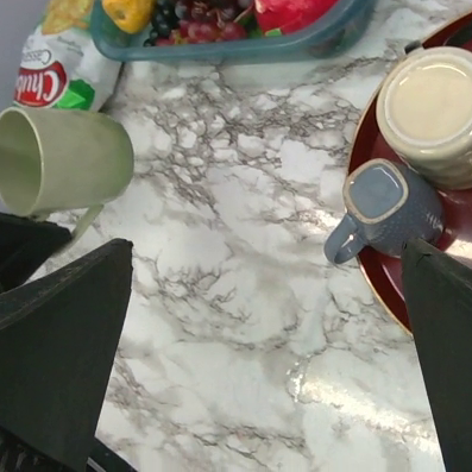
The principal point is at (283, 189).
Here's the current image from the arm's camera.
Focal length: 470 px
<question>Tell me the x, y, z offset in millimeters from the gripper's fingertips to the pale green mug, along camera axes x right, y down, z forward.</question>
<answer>(-165, -42, 203)</answer>
